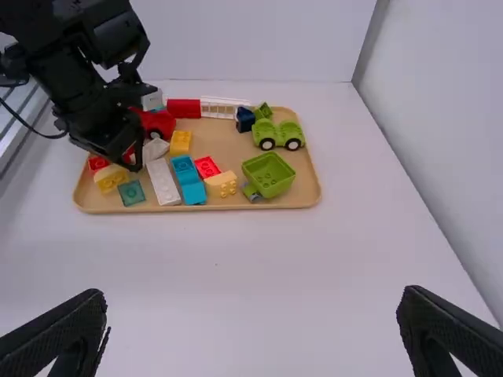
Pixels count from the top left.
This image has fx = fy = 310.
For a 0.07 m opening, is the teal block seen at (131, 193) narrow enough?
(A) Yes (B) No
A
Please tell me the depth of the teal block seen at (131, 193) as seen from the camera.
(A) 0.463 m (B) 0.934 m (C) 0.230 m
A
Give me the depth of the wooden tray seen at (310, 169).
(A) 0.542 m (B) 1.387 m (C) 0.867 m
A
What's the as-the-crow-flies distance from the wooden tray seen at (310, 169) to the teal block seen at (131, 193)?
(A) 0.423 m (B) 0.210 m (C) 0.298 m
C
